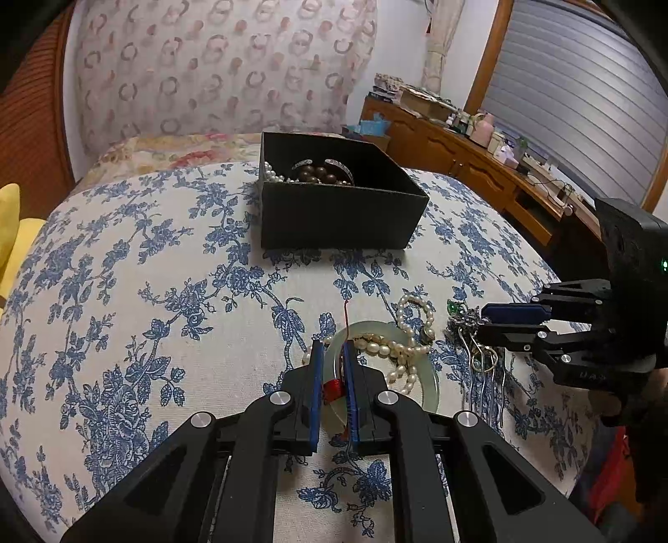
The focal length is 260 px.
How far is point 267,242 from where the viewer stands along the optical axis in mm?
185

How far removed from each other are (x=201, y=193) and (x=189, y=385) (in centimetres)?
19.6

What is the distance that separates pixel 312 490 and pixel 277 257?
0.155 metres

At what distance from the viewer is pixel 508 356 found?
0.558 feet

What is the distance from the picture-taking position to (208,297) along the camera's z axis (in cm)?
15.1

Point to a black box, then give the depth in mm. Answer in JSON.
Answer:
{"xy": [334, 209], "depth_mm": 177}

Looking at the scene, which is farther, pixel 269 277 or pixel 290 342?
pixel 269 277

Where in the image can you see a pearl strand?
(392, 347)

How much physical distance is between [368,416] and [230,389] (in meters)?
0.078

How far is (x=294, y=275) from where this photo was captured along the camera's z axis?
180mm

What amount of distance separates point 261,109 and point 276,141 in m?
1.883

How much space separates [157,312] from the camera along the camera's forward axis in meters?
0.134

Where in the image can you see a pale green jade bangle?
[429,382]

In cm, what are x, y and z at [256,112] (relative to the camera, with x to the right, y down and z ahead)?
(-59.4, -132.6, 159.7)

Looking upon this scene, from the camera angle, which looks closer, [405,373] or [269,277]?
[405,373]

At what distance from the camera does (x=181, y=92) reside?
119.1 cm

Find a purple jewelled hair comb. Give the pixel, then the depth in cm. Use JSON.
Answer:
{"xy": [468, 319], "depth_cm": 17.6}

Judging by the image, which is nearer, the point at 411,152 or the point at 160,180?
the point at 160,180

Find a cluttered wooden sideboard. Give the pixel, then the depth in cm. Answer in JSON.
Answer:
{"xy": [479, 155], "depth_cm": 114.1}

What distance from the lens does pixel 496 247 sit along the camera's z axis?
0.949 feet

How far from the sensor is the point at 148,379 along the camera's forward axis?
0.105m

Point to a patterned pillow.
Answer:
[217, 75]

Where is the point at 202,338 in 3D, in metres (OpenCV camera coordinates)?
(-0.076, 0.031, 0.132)
